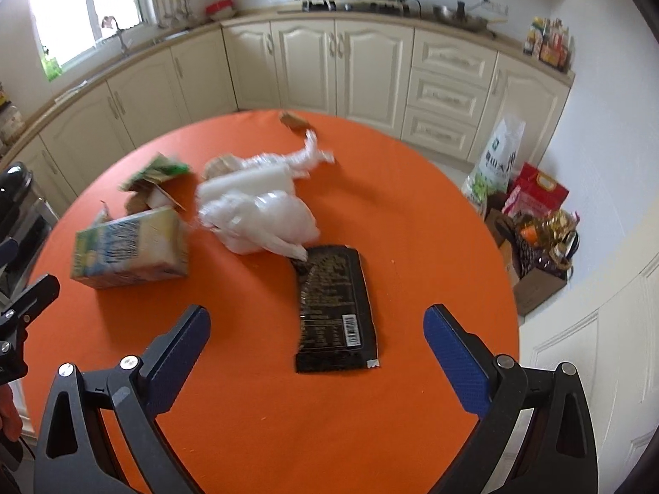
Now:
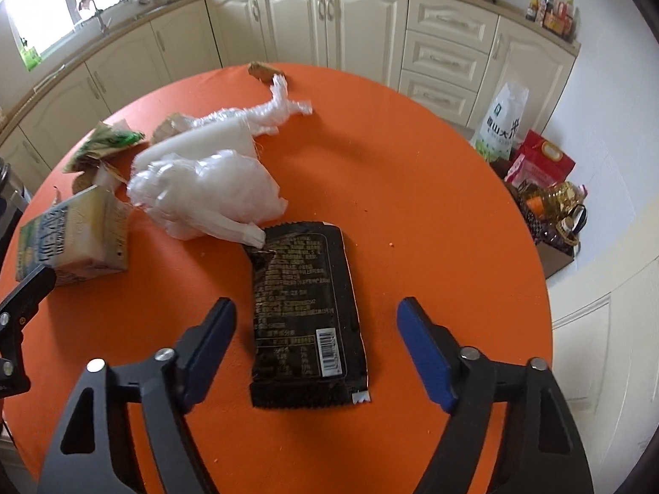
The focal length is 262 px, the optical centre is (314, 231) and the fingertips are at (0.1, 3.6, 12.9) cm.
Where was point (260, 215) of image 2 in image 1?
[303, 239]
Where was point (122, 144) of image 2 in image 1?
[174, 173]
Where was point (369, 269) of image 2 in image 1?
[378, 278]
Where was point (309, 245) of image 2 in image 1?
[337, 260]
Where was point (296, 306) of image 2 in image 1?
[329, 299]
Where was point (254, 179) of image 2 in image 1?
[300, 213]
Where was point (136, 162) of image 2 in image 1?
[200, 192]
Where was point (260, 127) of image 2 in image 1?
[295, 172]
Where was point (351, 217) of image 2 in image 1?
[366, 243]
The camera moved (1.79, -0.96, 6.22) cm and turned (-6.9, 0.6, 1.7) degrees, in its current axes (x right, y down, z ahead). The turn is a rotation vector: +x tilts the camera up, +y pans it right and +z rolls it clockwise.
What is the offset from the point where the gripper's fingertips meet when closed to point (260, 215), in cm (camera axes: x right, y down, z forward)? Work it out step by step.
In image 1: (303, 239)
Lens distortion: small
Without the rotation = (303, 239) rotated by (6.9, -0.6, -1.7) degrees = (300, 208)
Shift in x = 300 - 260 = 40 px
Pixels from centre = 300 - 314 = -14 px
Depth = (focal length * move right - pixels from centre * move ahead) / shift = (262 * 1.79 - (-14) * 6.22) / 40 = (468.98 - (-87.08)) / 40 = 556.06 / 40 = 13.9 cm
Right of the camera = (x - centre x) * depth / focal length = (260 - 314) * 13.9 / 262 = -2.9 cm
Down from the camera = (y - centre y) * depth / focal length = (215 - 231) * 13.9 / 262 = -0.8 cm
From the fingertips = (right, down, depth) - fingertips = (-2.9, -0.8, 13.9) - (0.1, 3.6, 12.9) = (-3.0, -4.4, 1.0) cm
Between the fingers? no
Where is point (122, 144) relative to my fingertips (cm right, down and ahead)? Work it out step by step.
In image 1: (174, 173)
Lens distortion: too large to triangulate
Estimated depth: about 18.8 cm
Right of the camera: about -18.1 cm
Down from the camera: about -8.1 cm
From the fingertips = (right, down, depth) - fingertips = (-18.1, -8.1, 18.8) - (0.1, 3.6, 12.9) = (-18.2, -11.7, 5.9) cm
Between the fingers? no
